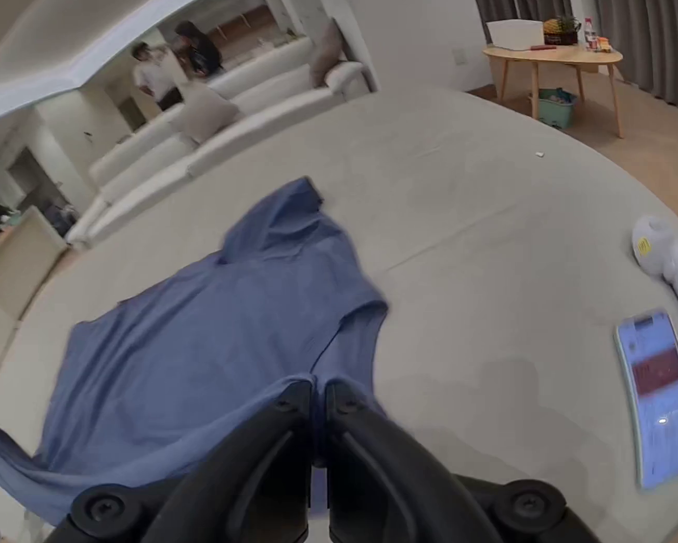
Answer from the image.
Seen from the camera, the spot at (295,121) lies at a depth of 1.66 meters.
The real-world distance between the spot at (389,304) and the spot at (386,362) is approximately 0.06 meters.
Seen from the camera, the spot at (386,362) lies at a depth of 0.27 meters.
